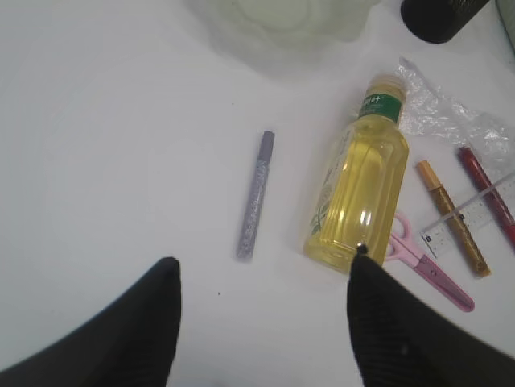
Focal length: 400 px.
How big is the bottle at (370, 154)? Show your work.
True span ≈ 19.9 cm
Opposite edges: (339, 269), (392, 76)
Span in pixels = √((392 − 339)² + (269 − 76)²) = 200 px
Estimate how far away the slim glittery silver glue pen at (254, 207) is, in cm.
38.5
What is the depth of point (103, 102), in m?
0.369
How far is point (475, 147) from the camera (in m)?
0.450
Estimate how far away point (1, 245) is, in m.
0.309
